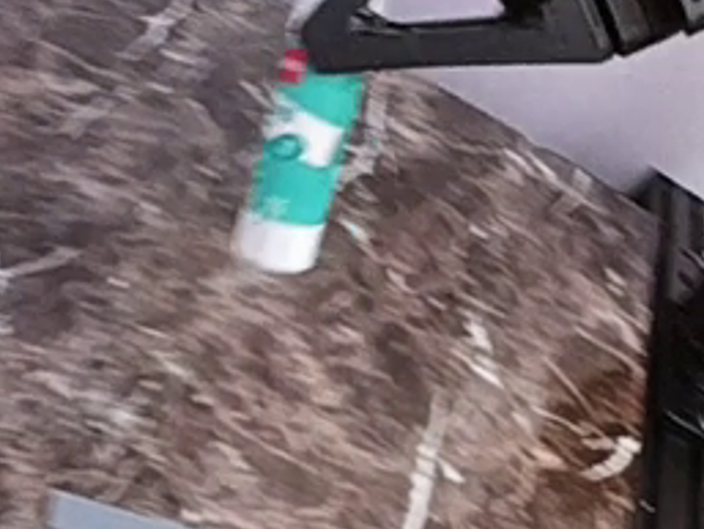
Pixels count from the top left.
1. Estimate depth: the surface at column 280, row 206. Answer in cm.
27.4
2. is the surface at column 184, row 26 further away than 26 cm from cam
Yes.
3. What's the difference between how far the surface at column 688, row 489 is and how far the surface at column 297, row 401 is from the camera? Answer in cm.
7.3
